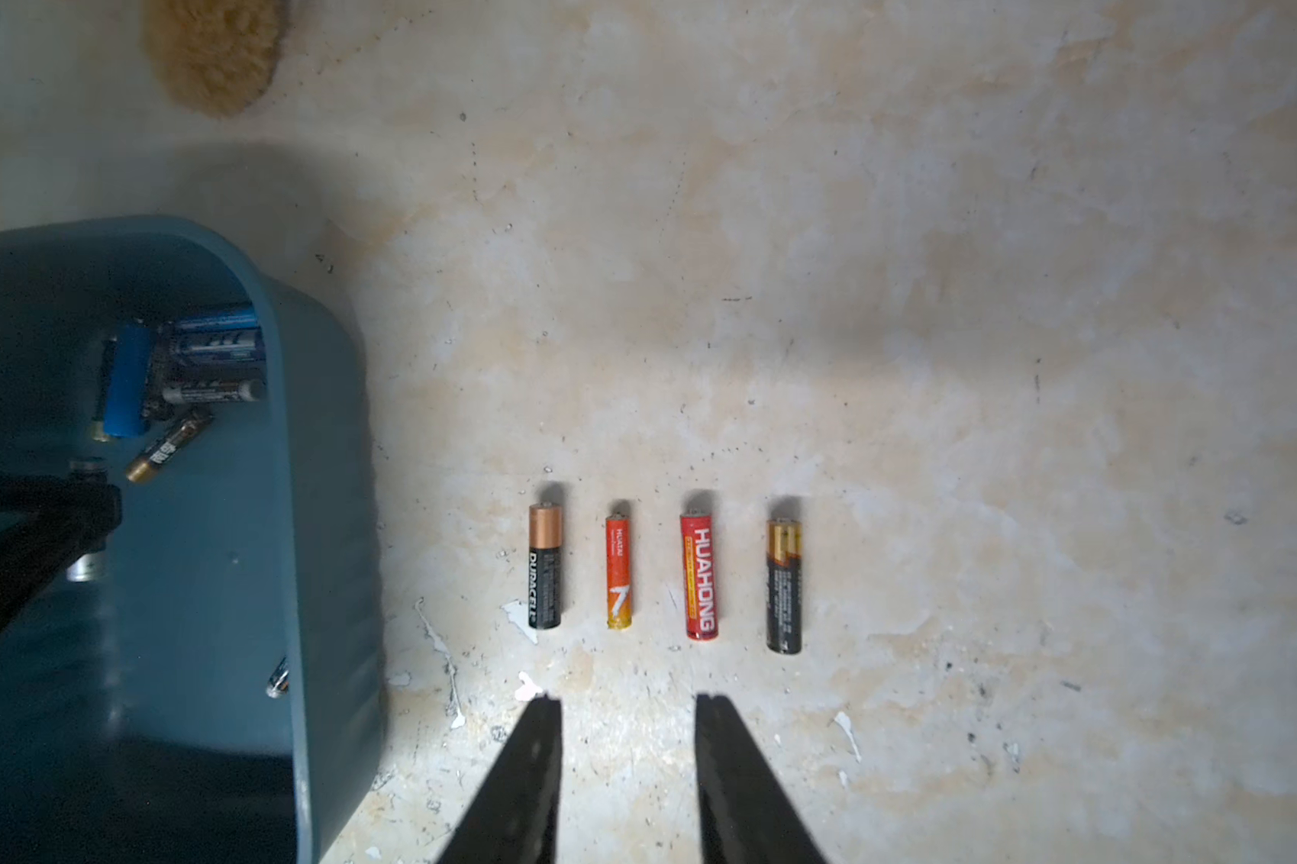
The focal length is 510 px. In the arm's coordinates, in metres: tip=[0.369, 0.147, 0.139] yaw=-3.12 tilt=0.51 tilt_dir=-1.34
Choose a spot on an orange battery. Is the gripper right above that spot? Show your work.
Orange battery: at (617, 525)
Where the gripper would land: (649, 573)
Offset right in the image ≈ -0.013 m
Offset up in the image ≈ 0.020 m
Image right, in the arm's axes = (cos(yaw), sin(yaw)) = (cos(-3.12), sin(-3.12)) = (-1.000, -0.022)
Image up, in the arm's axes = (-sin(yaw), cos(yaw)) = (0.022, -1.000)
Move = offset right × image right + offset up × image up = -0.013 × (-1.000, -0.022) + 0.020 × (0.022, -1.000) = (0.013, -0.020) m
Target = tip + move = (0.369, 0.147) + (0.013, -0.020) = (0.382, 0.127) m
Distance to move = √(0.013² + (-0.020)²) = 0.024 m
Lined up (within 0.02 m)? 0.024 ≥ 0.02, so no
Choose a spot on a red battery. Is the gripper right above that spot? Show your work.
Red battery: at (694, 522)
Where the gripper would land: (649, 573)
Offset right in the image ≈ 0.018 m
Offset up in the image ≈ 0.023 m
Image right, in the arm's axes = (cos(yaw), sin(yaw)) = (cos(-3.12), sin(-3.12)) = (-1.000, -0.022)
Image up, in the arm's axes = (-sin(yaw), cos(yaw)) = (0.022, -1.000)
Move = offset right × image right + offset up × image up = 0.018 × (-1.000, -0.022) + 0.023 × (0.022, -1.000) = (-0.017, -0.023) m
Target = tip + move = (0.369, 0.147) + (-0.017, -0.023) = (0.352, 0.124) m
Distance to move = √((-0.017)² + (-0.023)²) = 0.029 m
Lined up (within 0.02 m)? 0.029 ≥ 0.02, so no
